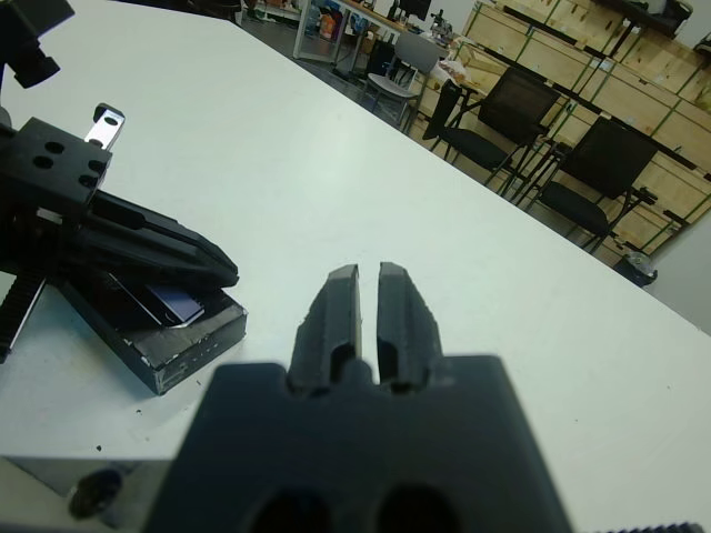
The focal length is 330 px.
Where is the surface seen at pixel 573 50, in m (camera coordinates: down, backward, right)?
(-1.665, -2.300, 1.469)

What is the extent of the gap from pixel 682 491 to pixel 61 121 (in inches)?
24.22

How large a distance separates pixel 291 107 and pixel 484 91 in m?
2.656

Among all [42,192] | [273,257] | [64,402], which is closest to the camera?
[42,192]

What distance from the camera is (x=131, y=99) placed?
1.195ft

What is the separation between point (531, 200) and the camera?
7.663 ft

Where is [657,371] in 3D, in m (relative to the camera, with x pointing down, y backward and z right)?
(0.097, -0.362, 0.323)

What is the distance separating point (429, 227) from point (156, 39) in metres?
0.552

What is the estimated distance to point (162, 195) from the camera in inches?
10.67

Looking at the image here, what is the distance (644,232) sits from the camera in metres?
2.246

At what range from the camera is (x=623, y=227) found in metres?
2.312

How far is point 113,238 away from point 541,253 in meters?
0.487

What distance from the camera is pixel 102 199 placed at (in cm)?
15.6

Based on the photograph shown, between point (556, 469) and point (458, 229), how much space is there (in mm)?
287

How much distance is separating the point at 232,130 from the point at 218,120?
26 millimetres

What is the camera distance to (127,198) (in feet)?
0.837

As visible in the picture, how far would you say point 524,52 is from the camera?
251.5 centimetres

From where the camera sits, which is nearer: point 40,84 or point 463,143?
point 40,84

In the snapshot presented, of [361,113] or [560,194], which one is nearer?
[361,113]

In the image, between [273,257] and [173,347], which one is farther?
[273,257]

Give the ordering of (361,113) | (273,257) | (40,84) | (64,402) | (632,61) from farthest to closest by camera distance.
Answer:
(632,61) → (361,113) → (40,84) → (273,257) → (64,402)

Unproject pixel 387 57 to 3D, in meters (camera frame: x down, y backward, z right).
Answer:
(-2.169, -3.130, 0.193)

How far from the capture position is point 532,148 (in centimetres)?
245.7
